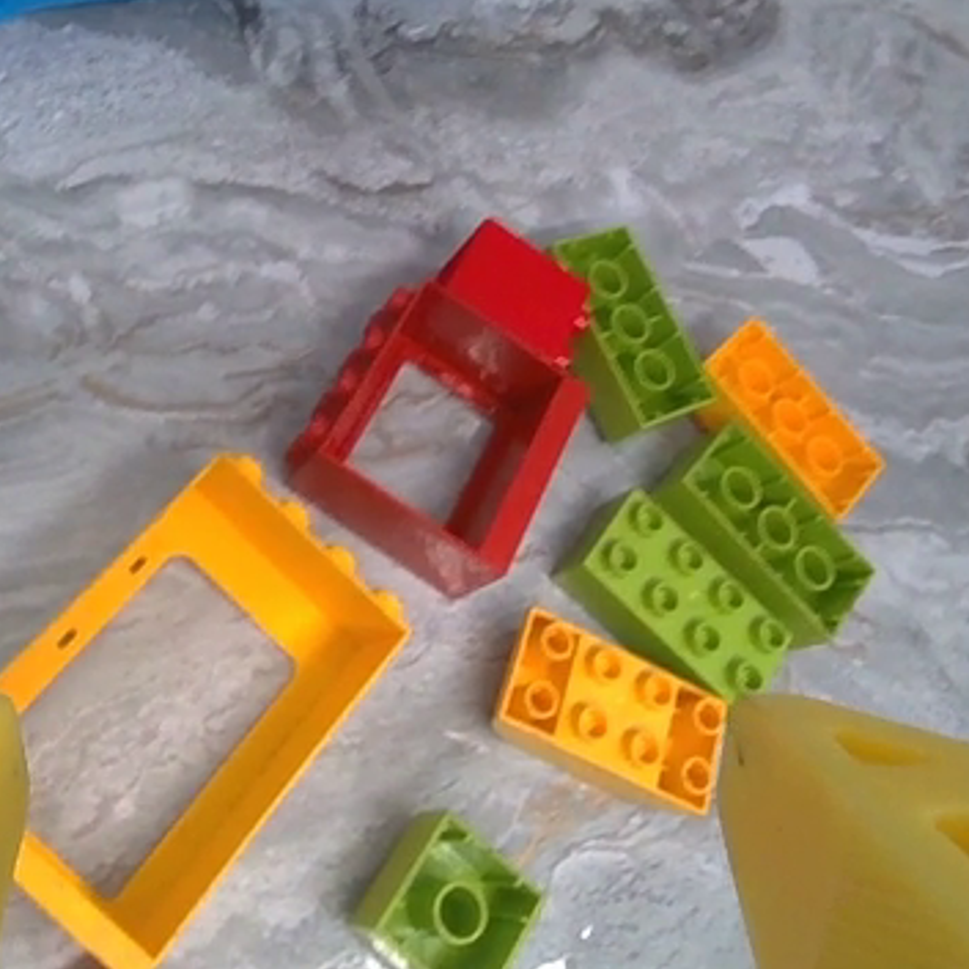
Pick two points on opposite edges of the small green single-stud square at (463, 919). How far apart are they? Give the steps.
Actual span ≈ 3.5 cm
Opposite edges: (382, 866), (515, 954)
Apparent span = √((515 − 382)² + (954 − 866)²) = 159 px
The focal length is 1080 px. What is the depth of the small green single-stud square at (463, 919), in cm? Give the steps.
Depth = focal length × actual span / apparent span = 1080 × 3.5 / 159 = 23.8 cm
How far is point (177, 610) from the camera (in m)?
0.27
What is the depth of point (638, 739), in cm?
27.7
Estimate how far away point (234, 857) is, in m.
0.23
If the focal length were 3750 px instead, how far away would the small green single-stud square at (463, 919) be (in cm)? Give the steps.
Depth = focal length × actual span / apparent span = 3750 × 3.5 / 159 = 82.5 cm
